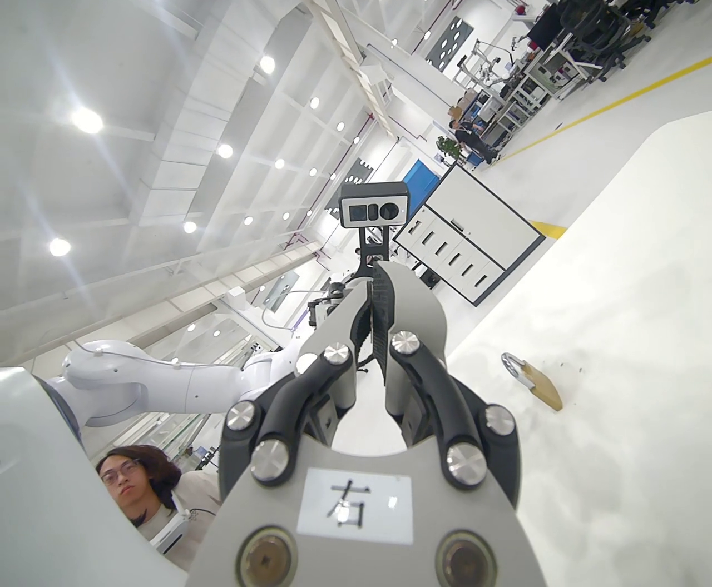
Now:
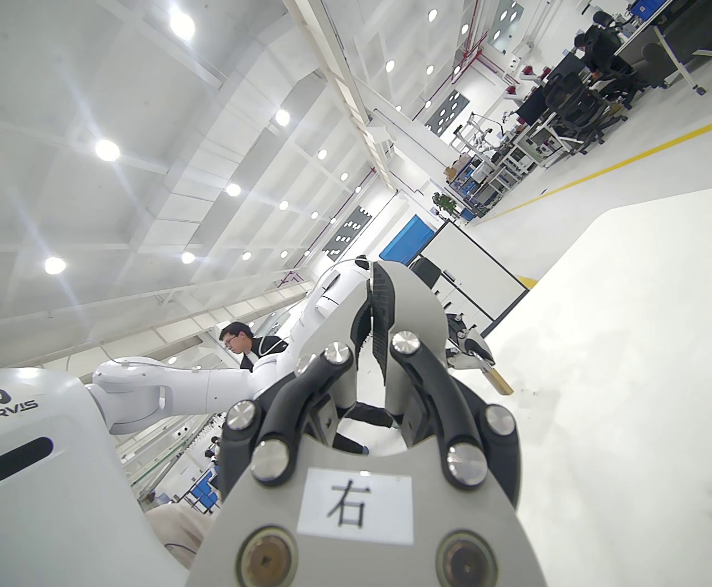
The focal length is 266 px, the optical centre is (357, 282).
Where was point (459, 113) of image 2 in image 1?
[463, 42]
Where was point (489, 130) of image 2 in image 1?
[497, 59]
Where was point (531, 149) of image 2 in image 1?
[544, 79]
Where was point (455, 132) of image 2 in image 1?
[459, 64]
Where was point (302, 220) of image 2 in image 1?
[300, 179]
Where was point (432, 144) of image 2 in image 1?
[434, 80]
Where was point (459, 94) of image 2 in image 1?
[462, 21]
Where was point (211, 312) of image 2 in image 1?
[221, 279]
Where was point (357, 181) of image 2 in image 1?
[355, 130]
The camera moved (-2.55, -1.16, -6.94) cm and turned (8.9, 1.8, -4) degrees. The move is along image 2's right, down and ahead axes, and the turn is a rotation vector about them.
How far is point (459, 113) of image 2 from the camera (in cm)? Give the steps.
Same point in image 1: (463, 42)
Lens distortion: too large to triangulate
Depth ≈ 595.6 cm
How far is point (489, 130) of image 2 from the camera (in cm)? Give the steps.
Same point in image 1: (497, 59)
Lens distortion: too large to triangulate
Depth ≈ 561.6 cm
